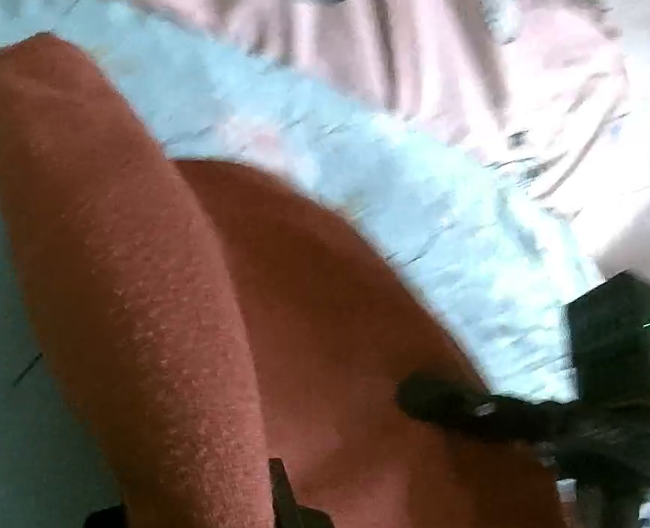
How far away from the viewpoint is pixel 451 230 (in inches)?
19.21

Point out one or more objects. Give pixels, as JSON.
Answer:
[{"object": "rust cloth", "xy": [141, 314]}]

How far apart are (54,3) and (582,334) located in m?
0.478

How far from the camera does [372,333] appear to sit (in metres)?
0.209

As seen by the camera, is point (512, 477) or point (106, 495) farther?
point (512, 477)

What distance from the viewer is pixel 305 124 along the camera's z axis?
18.00 inches

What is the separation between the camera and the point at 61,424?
147mm

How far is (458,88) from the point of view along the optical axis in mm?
609

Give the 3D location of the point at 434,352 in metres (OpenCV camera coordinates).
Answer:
(0.054, 0.040, 0.215)

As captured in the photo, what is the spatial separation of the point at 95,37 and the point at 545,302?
578 mm

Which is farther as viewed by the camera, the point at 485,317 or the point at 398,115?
the point at 398,115

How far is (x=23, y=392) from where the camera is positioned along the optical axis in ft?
0.474

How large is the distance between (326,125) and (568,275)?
49.0 centimetres

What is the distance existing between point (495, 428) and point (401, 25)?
18.73 inches

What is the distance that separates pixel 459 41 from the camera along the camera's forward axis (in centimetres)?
56.2

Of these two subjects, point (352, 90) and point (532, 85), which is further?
point (532, 85)

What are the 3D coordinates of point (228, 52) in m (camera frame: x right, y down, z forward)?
(-0.085, -0.220, 0.433)

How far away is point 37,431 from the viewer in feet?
0.455
